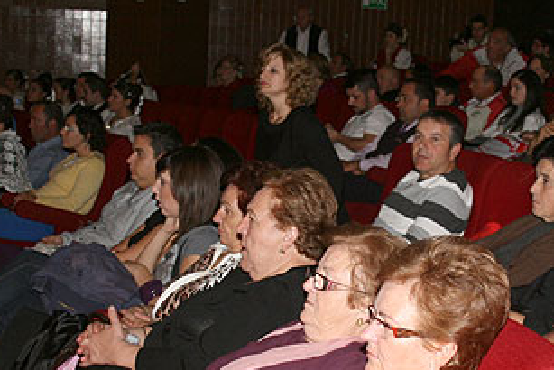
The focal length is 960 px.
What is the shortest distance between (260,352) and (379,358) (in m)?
0.64

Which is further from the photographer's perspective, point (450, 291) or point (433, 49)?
point (433, 49)

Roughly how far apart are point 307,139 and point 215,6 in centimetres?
781

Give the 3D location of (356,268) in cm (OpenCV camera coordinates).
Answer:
(17, 18, 205)

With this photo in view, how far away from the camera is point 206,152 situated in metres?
3.56

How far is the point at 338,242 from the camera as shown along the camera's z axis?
2.09 meters

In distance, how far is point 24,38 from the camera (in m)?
11.7

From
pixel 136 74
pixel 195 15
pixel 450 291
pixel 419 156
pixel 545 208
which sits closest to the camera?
pixel 450 291

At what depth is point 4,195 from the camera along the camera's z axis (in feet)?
17.2

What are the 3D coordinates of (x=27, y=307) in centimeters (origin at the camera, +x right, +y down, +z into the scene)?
(-86, 43, 344)

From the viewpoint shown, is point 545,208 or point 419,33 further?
point 419,33

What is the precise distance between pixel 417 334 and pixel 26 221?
3.70 metres

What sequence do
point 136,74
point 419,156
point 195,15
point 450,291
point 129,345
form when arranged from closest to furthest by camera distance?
1. point 450,291
2. point 129,345
3. point 419,156
4. point 136,74
5. point 195,15

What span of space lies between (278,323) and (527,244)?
1145mm

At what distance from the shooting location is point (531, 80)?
5670 mm

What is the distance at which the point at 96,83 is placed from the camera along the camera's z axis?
317 inches

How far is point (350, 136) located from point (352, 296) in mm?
4621

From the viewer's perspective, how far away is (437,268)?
157 cm

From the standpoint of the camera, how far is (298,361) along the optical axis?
6.82ft

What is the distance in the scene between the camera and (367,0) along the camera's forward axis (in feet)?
38.4

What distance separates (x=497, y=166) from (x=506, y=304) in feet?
7.60

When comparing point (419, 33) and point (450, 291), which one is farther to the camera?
point (419, 33)

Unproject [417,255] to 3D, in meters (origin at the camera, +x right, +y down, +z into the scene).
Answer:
(0.24, 0.12, 1.61)
